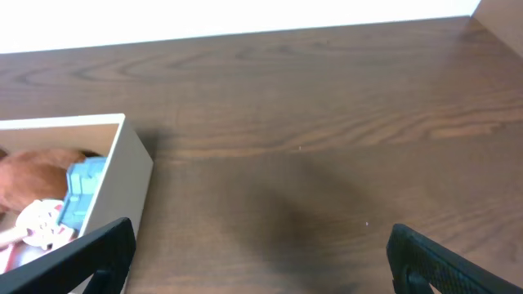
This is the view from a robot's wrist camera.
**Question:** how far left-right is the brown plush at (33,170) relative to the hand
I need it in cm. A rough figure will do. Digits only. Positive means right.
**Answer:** -24

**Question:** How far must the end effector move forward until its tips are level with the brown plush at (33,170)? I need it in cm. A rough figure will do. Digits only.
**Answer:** 17

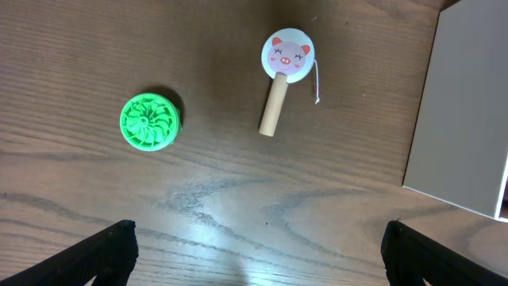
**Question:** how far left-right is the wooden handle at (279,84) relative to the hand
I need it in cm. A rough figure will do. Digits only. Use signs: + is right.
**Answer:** 2

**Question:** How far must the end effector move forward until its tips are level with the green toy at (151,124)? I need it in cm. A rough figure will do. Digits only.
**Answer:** 14

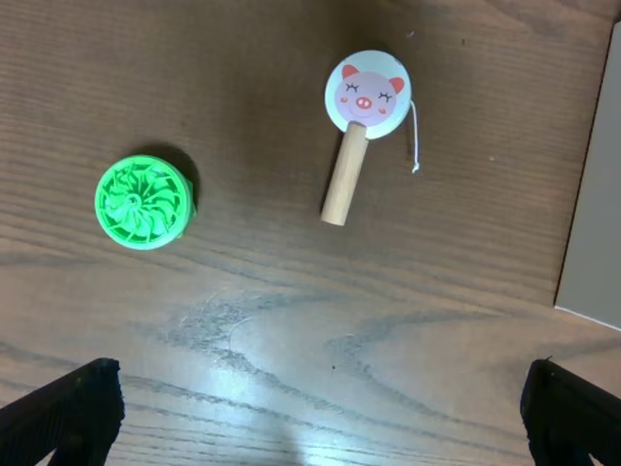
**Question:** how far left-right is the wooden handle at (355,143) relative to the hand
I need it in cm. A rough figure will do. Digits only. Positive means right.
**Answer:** 2

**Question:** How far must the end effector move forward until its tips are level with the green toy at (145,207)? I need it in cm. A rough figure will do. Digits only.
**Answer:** 14

